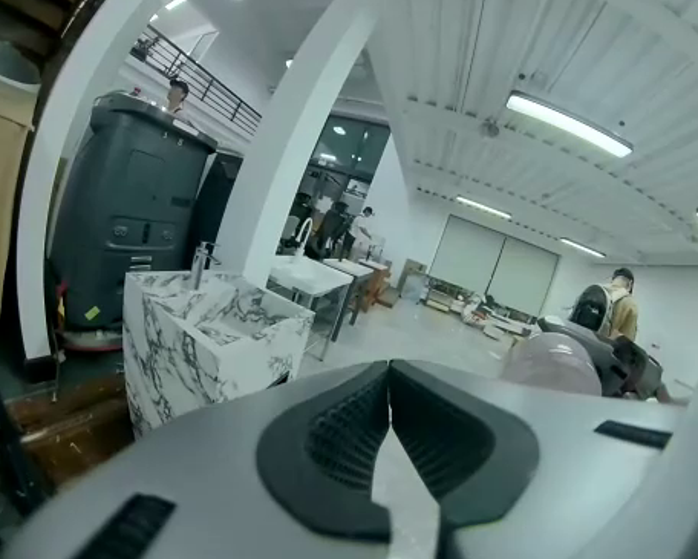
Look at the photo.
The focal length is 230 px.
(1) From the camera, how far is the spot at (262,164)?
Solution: about 103 cm
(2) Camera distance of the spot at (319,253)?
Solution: about 309 cm
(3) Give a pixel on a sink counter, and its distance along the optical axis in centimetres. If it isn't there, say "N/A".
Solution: (204,340), 49 cm
